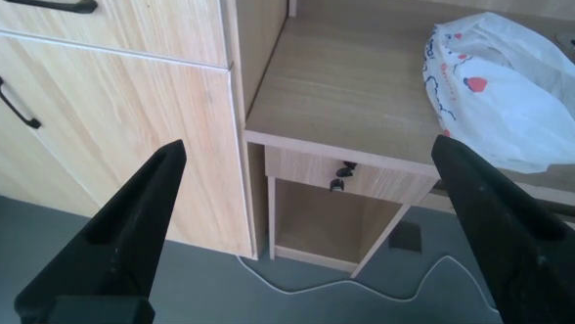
Question: Is the bag at (512, 89) or the spot at (388, 292) the nearer one?
Answer: The bag at (512, 89).

Question: I need to know which of the spot at (230, 77) and the spot at (412, 70) is farther from the camera.
Answer: The spot at (412, 70).

Question: Check if the spot at (115, 119) is closer to camera than the spot at (267, 235).
Answer: Yep.

Question: Depth comparison between the spot at (420, 208) and the spot at (306, 164): which is farther?
Answer: The spot at (420, 208).

